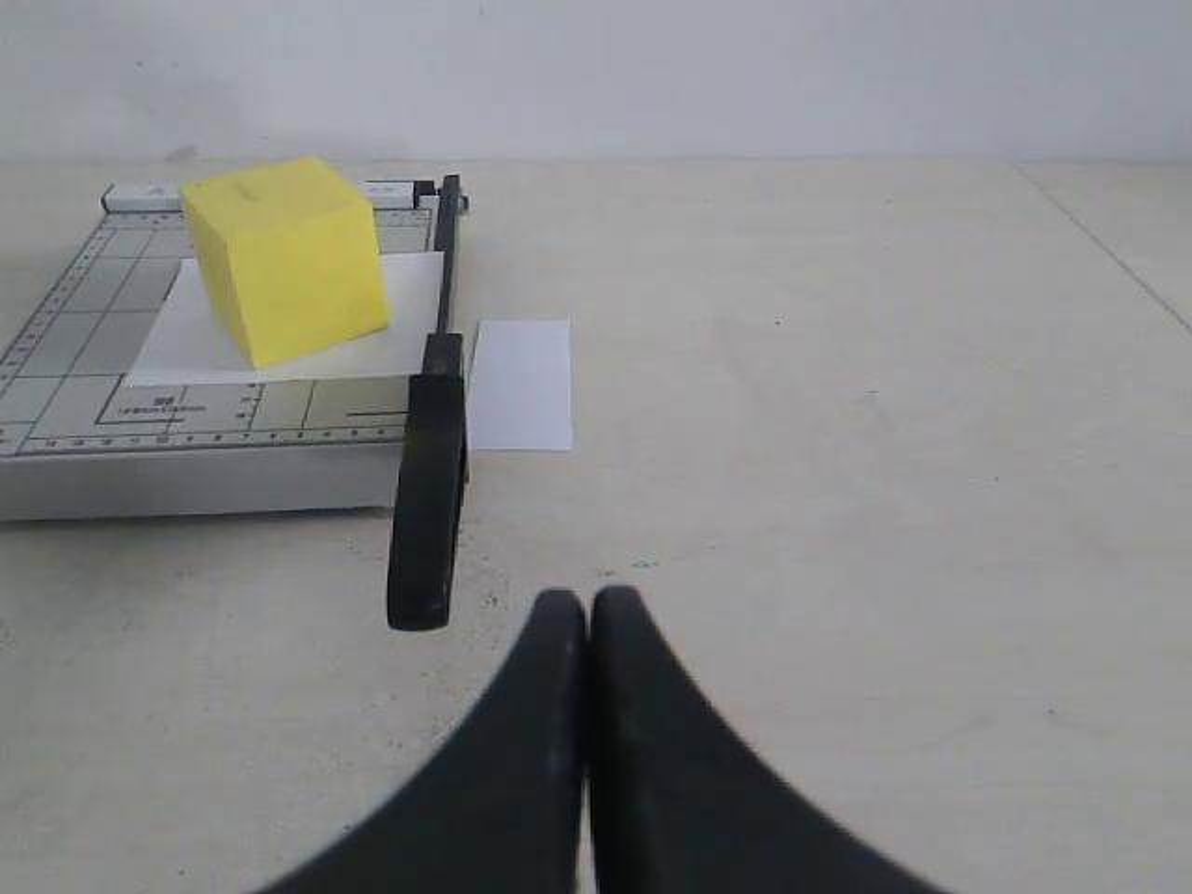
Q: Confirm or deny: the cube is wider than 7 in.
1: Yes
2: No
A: 2
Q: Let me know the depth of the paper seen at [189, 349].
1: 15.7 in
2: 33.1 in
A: 1
